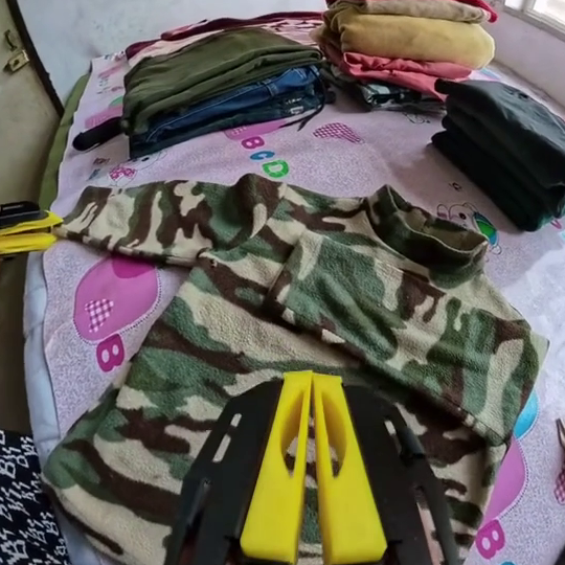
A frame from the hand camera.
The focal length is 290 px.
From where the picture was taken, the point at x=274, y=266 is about 15.9 in away.
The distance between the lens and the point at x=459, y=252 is 14.2 in.
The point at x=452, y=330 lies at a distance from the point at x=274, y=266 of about 10.0 in.
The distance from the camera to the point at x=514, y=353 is 12.4 in.
